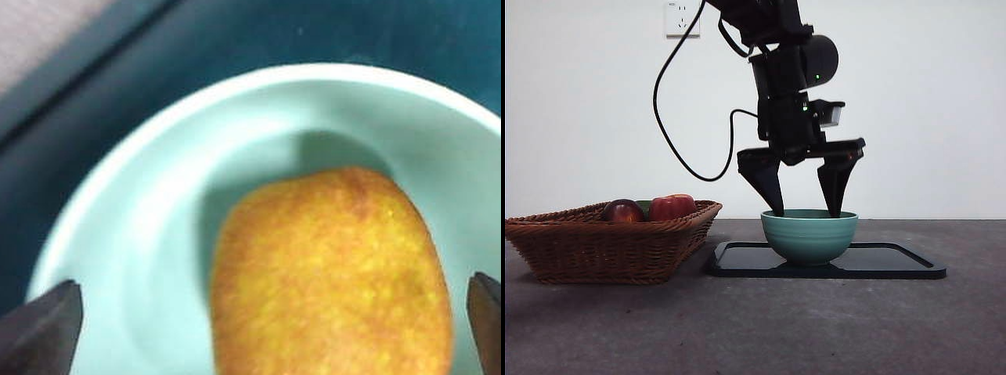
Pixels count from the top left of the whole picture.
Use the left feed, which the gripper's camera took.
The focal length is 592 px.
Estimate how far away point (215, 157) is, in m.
0.174
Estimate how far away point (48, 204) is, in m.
0.176
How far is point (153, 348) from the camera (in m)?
0.175
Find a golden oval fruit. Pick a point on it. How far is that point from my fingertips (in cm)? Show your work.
Where the fingertips would meet: at (282, 293), depth ~ 12.3 cm
Golden oval fruit: at (331, 313), depth ~ 13.0 cm
Forward = object depth - fingertip depth = 13.0 - 12.3 = 0.7 cm
Right of the fingertips ~ 1.1 cm
Down from the fingertips ~ 0.6 cm
Distance = sqrt(forward**2 + right**2 + down**2) = sqrt(0.7**2 + 1.1**2 + 0.6**2) = 1.4 cm
